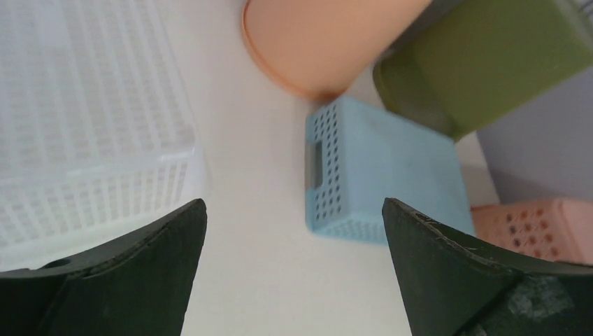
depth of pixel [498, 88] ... 19.3 inches
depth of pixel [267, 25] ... 17.6 inches
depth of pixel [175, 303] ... 4.3 inches
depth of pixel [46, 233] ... 11.2 inches
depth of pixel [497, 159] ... 31.7 inches
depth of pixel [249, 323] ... 13.8 inches
